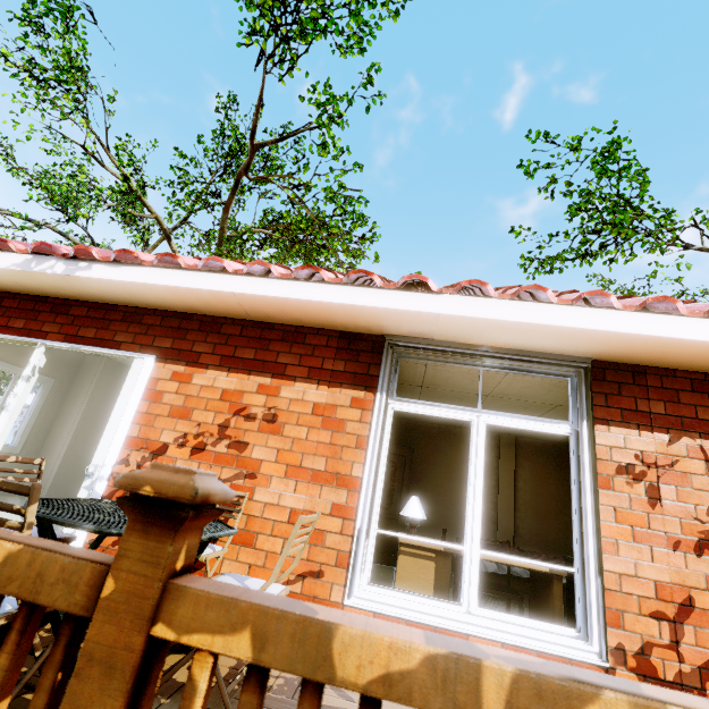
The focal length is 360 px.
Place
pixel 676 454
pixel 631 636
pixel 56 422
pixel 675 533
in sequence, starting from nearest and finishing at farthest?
pixel 631 636 < pixel 675 533 < pixel 676 454 < pixel 56 422

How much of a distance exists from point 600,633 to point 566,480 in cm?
531

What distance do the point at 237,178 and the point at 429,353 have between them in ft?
39.4

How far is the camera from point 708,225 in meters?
7.65

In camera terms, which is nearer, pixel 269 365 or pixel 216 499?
pixel 216 499

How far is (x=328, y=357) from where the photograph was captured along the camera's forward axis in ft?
12.6

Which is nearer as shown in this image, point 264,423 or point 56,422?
point 264,423

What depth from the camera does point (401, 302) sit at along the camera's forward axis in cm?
329

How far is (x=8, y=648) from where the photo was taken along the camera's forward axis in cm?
56

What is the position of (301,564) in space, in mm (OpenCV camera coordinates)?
(-463, 1821, 3167)

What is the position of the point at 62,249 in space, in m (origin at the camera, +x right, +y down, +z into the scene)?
(-3.21, -1.16, 4.01)

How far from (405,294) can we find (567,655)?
10.1ft

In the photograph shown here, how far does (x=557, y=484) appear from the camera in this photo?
7432 millimetres

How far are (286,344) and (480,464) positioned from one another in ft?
7.52

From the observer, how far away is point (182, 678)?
204 centimetres

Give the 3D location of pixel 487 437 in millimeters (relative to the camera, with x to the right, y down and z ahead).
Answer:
(2893, 1806, 7919)

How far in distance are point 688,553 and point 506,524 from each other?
185 inches

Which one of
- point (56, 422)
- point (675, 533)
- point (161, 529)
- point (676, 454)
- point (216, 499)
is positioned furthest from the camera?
point (56, 422)

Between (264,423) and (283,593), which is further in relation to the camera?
(264,423)

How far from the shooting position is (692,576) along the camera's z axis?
2.84 m

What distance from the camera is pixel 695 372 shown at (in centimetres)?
339

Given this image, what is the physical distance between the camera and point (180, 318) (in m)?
4.23

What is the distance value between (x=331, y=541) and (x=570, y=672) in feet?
9.88
